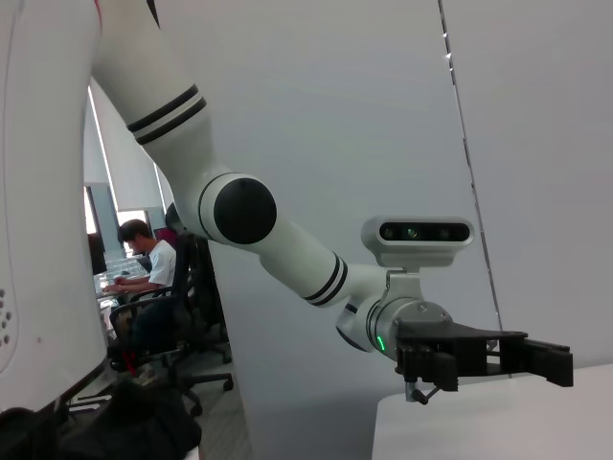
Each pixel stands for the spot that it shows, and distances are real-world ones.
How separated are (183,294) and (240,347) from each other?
2008 mm

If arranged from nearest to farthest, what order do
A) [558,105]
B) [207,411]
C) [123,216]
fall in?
[558,105] → [207,411] → [123,216]

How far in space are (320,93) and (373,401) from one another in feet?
1.469

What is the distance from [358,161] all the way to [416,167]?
79mm

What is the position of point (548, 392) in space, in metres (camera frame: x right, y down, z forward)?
(0.299, 0.205, 0.743)

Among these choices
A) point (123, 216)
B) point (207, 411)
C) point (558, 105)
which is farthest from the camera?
point (123, 216)

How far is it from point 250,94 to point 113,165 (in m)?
2.569

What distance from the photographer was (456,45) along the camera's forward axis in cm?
77.6

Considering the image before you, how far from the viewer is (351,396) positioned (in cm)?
85.2

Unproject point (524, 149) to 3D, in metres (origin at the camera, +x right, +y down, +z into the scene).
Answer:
(0.279, -0.107, 0.770)

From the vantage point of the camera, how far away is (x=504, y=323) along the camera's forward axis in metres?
0.802

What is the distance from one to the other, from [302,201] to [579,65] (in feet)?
1.323

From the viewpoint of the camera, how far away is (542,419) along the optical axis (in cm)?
67.4

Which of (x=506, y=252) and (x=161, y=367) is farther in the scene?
(x=161, y=367)

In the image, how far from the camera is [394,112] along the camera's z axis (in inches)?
31.26

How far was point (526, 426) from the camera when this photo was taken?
66.2 centimetres

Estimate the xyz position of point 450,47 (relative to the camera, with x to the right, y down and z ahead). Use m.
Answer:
(0.183, -0.245, 0.777)

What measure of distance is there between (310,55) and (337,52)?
0.037 meters

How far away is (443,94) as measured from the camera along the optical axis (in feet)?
2.566

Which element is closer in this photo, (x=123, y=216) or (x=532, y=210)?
(x=532, y=210)

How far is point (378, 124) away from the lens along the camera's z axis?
2.619ft

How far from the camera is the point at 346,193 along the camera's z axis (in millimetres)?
813

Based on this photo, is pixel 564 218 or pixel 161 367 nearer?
pixel 564 218
